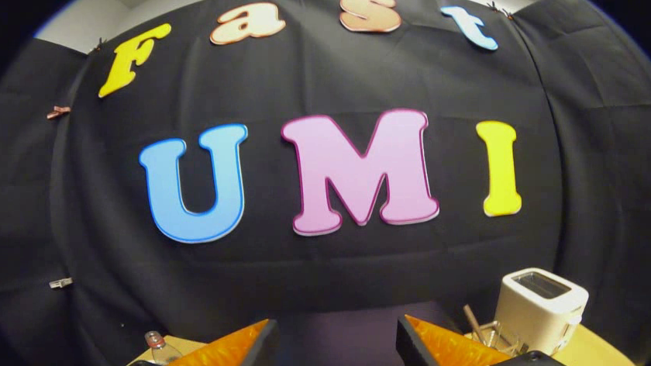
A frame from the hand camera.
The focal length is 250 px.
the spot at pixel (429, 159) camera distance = 22 inches
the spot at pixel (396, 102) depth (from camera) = 23 inches
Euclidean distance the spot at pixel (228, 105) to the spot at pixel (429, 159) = 21 inches
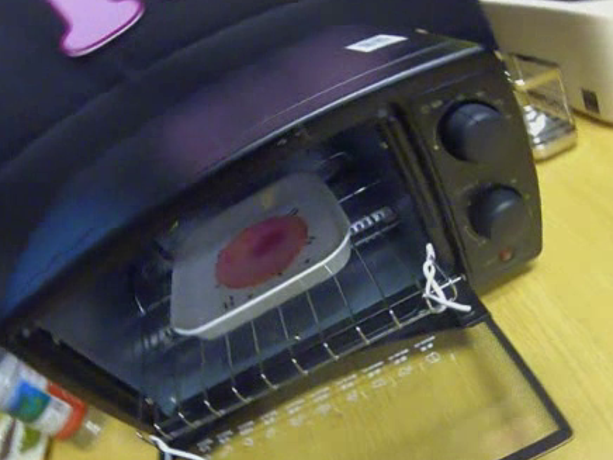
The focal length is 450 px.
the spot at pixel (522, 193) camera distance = 10 inches
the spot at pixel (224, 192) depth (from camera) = 9 inches
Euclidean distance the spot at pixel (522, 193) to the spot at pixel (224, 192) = 7 inches
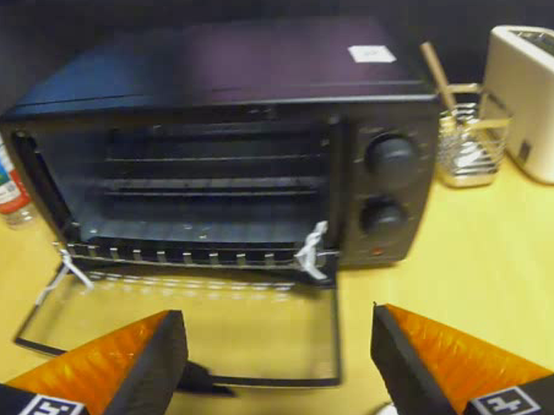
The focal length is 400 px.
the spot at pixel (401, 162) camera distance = 10 inches
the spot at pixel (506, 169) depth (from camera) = 18 inches
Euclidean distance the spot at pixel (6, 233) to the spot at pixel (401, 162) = 18 inches
